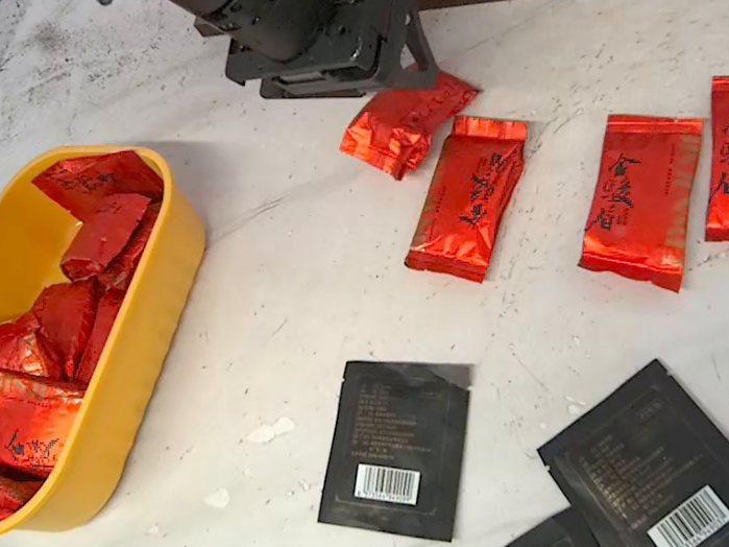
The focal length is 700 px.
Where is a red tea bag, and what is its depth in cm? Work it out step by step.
Location: (479, 168)
Endpoints: (445, 273), (495, 120)
Apparent span = sqrt((495 - 445)^2 + (273 - 120)^2) = 161 px
Real span ≈ 10.3 cm
Depth = focal length * real span / apparent span = 700 * 10.3 / 161 = 44.8 cm
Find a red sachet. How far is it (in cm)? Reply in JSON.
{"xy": [638, 216], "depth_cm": 39.5}
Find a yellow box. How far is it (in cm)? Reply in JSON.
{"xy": [27, 234], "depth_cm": 53.7}
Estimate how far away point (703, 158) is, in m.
0.413
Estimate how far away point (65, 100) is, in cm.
66.4
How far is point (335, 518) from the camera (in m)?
0.390
